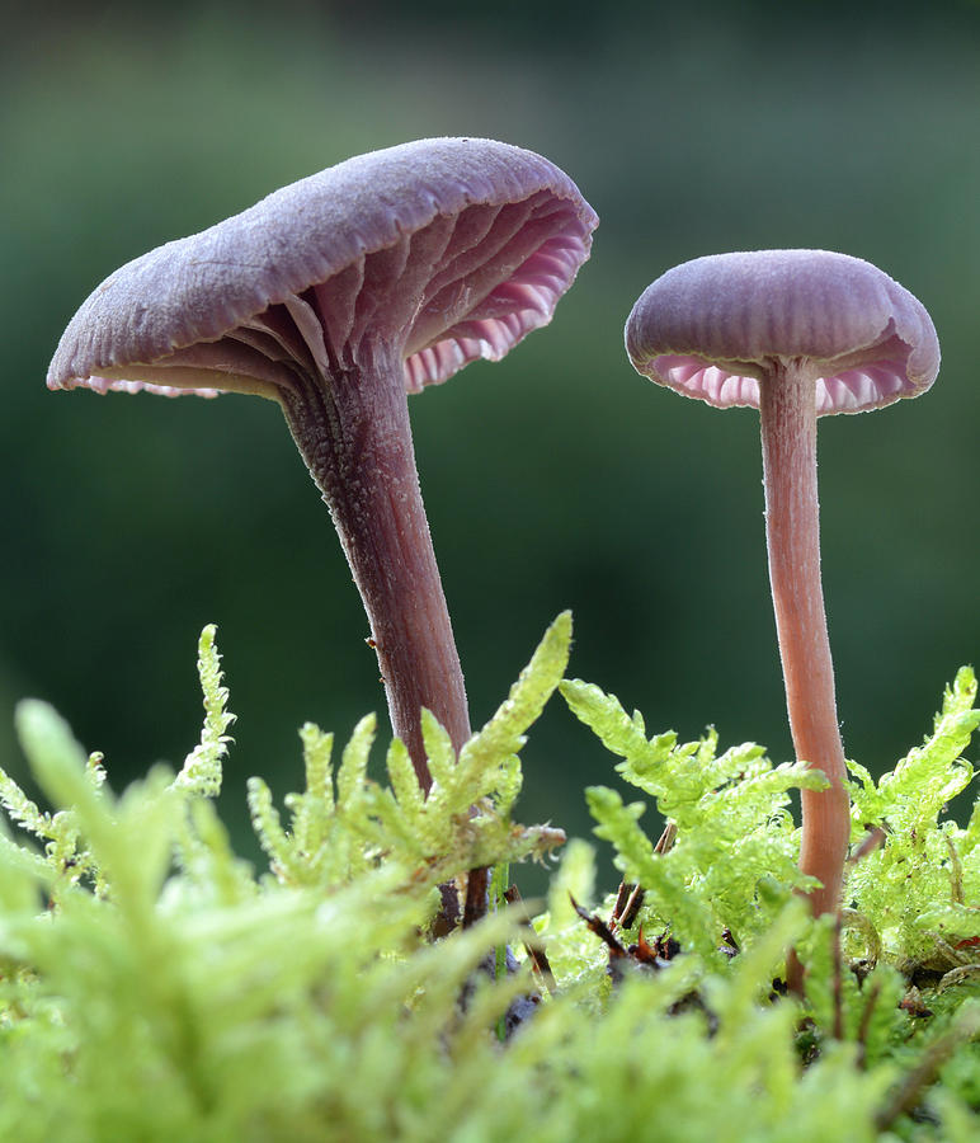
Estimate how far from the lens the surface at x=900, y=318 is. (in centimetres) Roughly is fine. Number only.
10
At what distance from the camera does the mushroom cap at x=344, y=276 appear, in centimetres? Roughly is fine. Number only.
10
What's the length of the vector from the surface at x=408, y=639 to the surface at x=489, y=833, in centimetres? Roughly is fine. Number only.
2
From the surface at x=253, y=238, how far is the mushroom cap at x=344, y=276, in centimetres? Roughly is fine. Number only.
1
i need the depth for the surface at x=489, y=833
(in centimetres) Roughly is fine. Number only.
9
